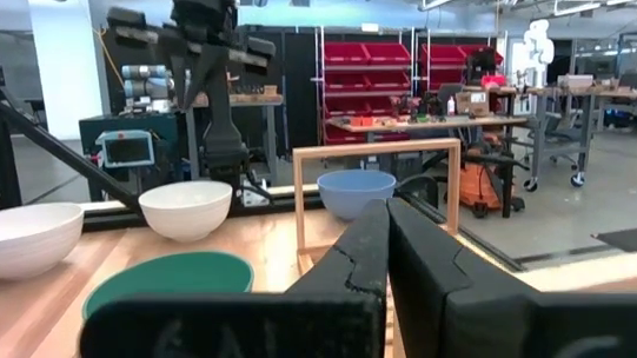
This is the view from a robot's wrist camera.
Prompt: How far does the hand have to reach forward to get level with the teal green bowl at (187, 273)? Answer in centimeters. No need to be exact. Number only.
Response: 26

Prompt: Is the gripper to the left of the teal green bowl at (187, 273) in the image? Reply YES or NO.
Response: NO.

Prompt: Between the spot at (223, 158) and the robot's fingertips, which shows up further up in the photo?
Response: The spot at (223, 158).

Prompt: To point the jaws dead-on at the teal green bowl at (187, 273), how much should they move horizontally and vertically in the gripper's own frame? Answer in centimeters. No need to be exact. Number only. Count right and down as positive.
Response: [-19, 23]

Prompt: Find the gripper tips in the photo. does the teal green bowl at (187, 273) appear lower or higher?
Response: Lower.

